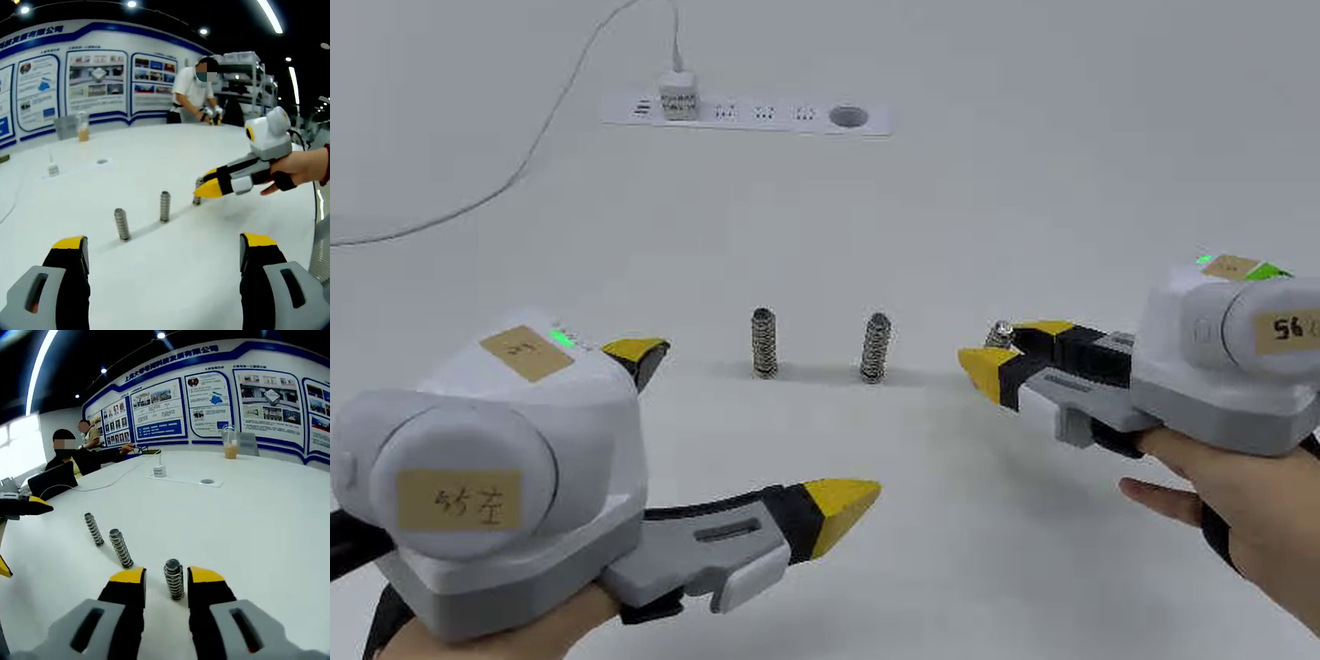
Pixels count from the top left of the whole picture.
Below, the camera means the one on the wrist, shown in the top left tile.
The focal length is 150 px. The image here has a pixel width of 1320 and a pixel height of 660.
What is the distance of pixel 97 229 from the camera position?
20.6 centimetres

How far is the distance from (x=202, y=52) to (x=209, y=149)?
10.828ft

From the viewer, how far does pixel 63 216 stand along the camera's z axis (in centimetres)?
22.0

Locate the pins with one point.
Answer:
[165, 206]

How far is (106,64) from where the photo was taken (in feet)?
5.415

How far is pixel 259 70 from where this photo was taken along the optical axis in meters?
1.734

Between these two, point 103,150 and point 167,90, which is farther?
point 167,90

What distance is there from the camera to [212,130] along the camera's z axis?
3.686 feet

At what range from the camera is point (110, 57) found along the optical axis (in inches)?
64.42

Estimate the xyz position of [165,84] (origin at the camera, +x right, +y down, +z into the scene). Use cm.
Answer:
(2.7, -148.9, 239.7)

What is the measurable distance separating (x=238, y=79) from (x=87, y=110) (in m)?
3.559

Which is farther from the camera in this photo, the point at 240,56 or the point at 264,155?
the point at 240,56

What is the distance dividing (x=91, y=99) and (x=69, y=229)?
81.77 inches

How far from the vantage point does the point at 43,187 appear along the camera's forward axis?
298 millimetres

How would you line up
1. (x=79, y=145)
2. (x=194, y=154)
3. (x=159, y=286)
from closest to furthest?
(x=159, y=286), (x=194, y=154), (x=79, y=145)

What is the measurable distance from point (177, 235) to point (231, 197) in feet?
0.534

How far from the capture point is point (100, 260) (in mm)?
154

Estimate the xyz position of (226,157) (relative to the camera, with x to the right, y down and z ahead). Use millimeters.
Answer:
(241, -29, 536)
